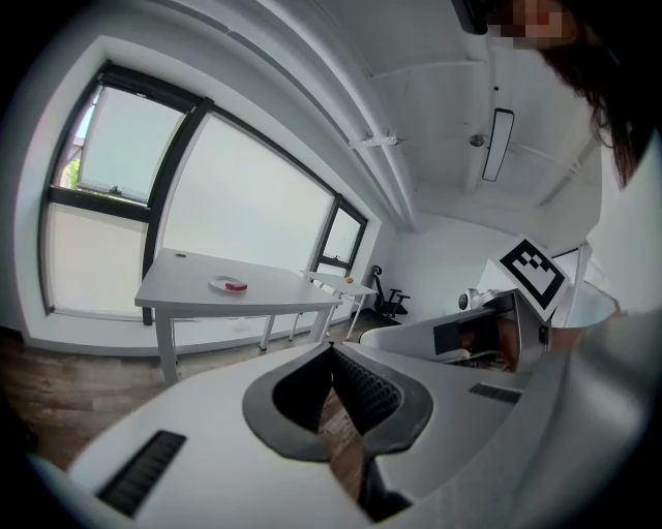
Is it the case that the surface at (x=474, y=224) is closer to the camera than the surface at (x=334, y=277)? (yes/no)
No.
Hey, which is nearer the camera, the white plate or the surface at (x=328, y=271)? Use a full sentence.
Measured from the camera, the closer of the white plate and the surface at (x=328, y=271) is the white plate.
